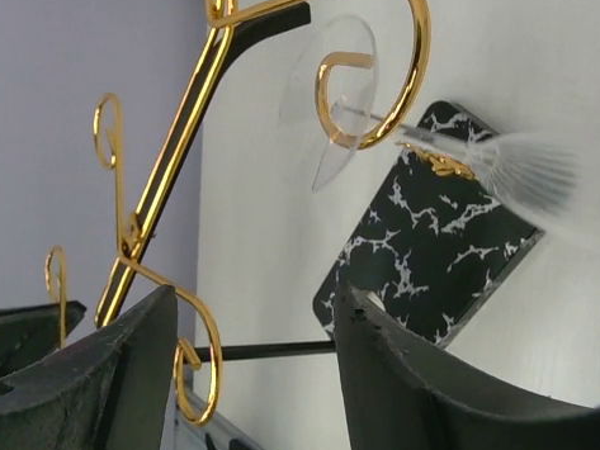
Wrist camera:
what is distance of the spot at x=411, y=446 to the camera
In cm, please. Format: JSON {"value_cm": 7.4}
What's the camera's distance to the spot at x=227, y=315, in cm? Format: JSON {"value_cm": 74.6}
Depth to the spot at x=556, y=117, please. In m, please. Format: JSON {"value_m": 0.366}
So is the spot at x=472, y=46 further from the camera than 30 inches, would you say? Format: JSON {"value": false}
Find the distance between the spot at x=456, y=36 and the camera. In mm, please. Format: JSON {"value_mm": 434}
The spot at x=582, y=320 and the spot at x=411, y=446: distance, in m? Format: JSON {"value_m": 0.329}
